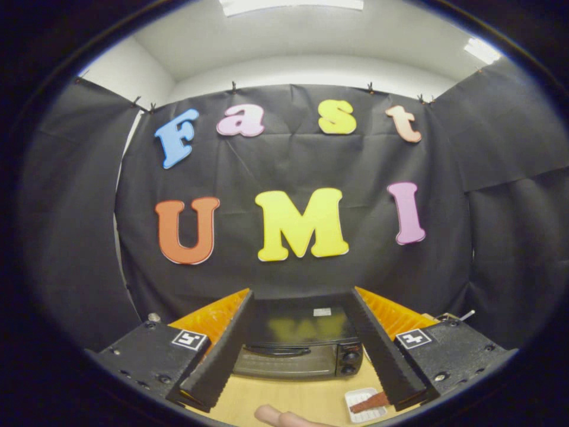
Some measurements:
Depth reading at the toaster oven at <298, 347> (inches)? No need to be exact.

12 inches.

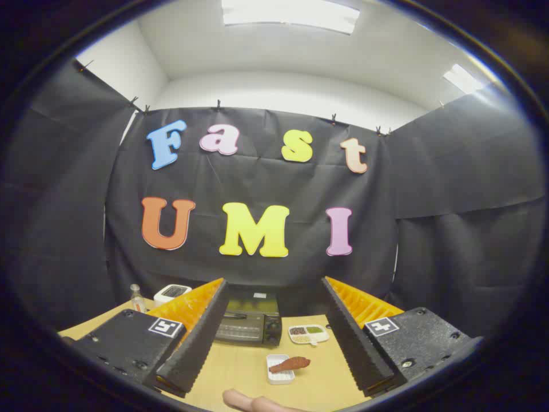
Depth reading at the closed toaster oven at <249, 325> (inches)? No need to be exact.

21 inches.

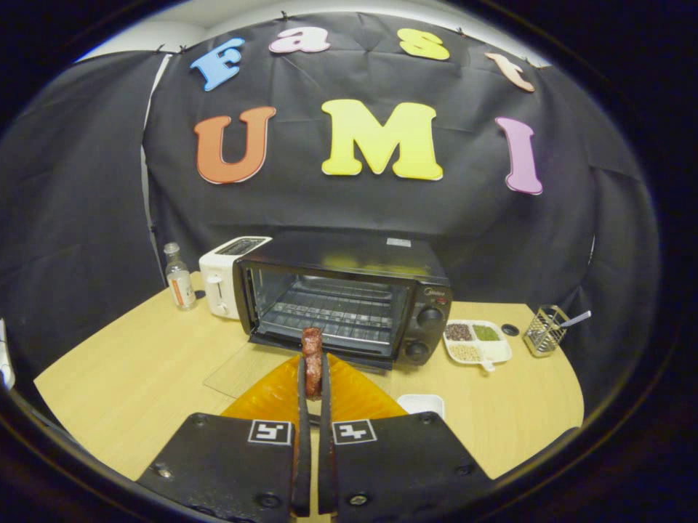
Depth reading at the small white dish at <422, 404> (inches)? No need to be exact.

10 inches.

